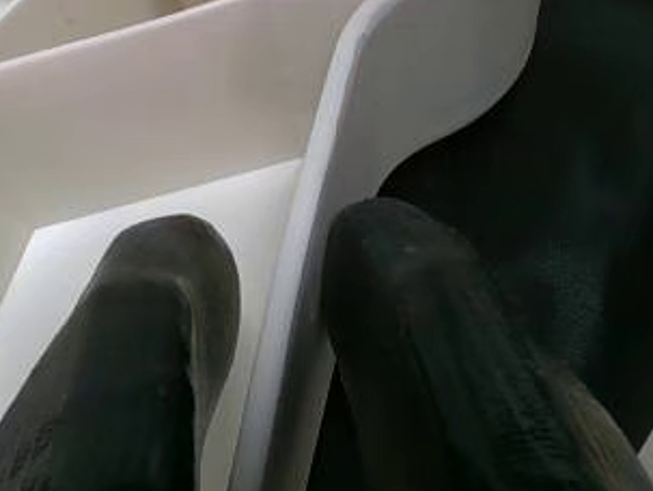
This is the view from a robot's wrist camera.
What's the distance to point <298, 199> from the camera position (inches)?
3.9
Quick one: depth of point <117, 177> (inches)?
5.3
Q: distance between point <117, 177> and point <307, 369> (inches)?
2.2
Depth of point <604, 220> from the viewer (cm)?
13.6
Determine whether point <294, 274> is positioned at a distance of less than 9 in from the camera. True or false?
True
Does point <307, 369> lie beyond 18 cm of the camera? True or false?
False
